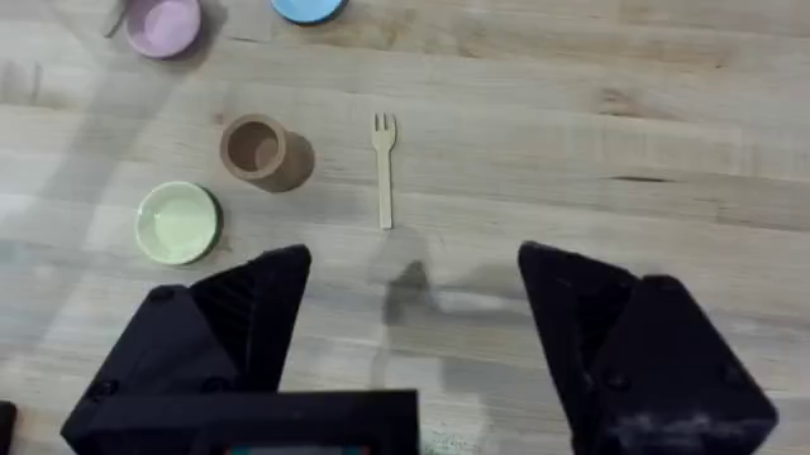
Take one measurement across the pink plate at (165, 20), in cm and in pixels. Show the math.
Physical size ≈ 7.5 cm
Opposite edges: (127, 29), (199, 29)
Size in the image = 199 - 127 = 72 px
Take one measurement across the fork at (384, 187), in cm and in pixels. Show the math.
Physical size ≈ 11.0 cm
Opposite edges: (384, 114), (384, 228)
Size in the image = 228 - 114 = 114 px
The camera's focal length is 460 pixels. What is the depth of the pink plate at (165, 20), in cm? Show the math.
Depth = focal length * physical size / size in the image = 460 * 7.5 / 72 = 47.9 cm
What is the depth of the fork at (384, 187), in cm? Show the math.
Depth = focal length * physical size / size in the image = 460 * 11.0 / 114 = 44.4 cm
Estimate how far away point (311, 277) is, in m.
0.429
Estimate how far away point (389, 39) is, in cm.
45.4
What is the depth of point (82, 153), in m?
0.460
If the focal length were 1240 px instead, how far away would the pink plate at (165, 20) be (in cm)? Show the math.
Depth = focal length * physical size / size in the image = 1240 * 7.5 / 72 = 129.2 cm
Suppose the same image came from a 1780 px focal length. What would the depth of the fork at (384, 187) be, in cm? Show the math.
Depth = focal length * physical size / size in the image = 1780 * 11.0 / 114 = 171.8 cm
